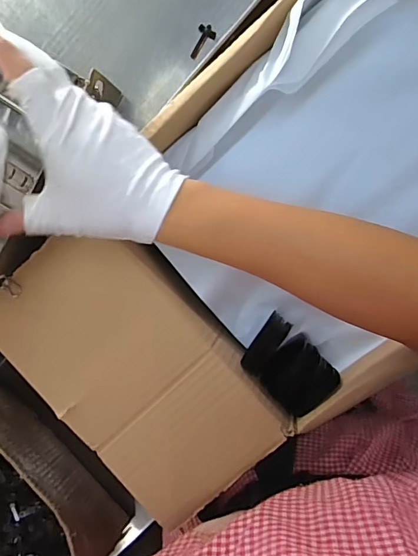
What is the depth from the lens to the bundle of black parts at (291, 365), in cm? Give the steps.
Opposite edges: (258, 333), (323, 403)
Actual span parallel to the image plane ≈ 8.7 cm
Apparent span = √((323 - 258)² + (403 - 333)²) = 96 px
Focal length ≈ 420 px
Distance = focal length · actual span / apparent span = 420 · 8.7 / 96 = 38.1 cm
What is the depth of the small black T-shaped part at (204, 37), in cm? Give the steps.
Opposite edges: (203, 24), (193, 60)
Actual span parallel to the image plane ≈ 3.3 cm
Apparent span = √((203 - 193)² + (60 - 24)²) = 37 px
Distance = focal length · actual span / apparent span = 420 · 3.3 / 37 = 37.5 cm
